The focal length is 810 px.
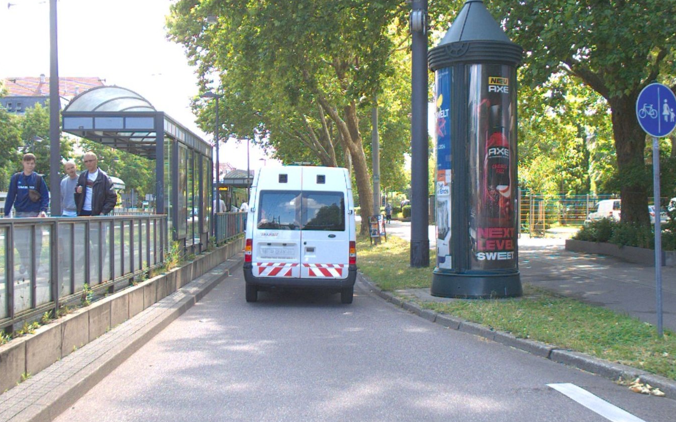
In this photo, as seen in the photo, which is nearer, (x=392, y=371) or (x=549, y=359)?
(x=392, y=371)

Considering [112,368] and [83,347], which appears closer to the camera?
[112,368]

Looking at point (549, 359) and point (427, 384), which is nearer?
point (427, 384)

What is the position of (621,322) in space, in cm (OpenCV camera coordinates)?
(359, 135, 1033)

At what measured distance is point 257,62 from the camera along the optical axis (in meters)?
25.7

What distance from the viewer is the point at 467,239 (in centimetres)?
1430

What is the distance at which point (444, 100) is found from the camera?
48.1 feet

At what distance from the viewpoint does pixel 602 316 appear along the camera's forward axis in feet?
37.0

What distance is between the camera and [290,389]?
23.2 feet

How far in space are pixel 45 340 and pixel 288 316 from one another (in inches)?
232

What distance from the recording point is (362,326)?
36.9 ft

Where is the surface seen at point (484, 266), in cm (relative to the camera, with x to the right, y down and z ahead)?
(257, 92, 1426)

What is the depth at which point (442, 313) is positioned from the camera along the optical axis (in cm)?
1200

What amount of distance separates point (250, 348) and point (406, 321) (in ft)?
11.0

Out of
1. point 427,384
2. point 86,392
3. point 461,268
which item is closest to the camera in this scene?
point 86,392

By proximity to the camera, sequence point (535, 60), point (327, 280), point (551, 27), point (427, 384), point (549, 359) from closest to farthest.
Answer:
point (427, 384)
point (549, 359)
point (327, 280)
point (551, 27)
point (535, 60)

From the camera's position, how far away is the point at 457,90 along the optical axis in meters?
14.4

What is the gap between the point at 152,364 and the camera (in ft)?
26.9

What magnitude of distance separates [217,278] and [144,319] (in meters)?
7.26

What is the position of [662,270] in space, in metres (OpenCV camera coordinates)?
(7.13, 1.25, 17.96)

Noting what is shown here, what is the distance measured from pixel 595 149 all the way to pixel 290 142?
87.6 ft

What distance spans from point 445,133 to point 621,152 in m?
10.6

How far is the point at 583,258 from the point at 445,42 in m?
9.46
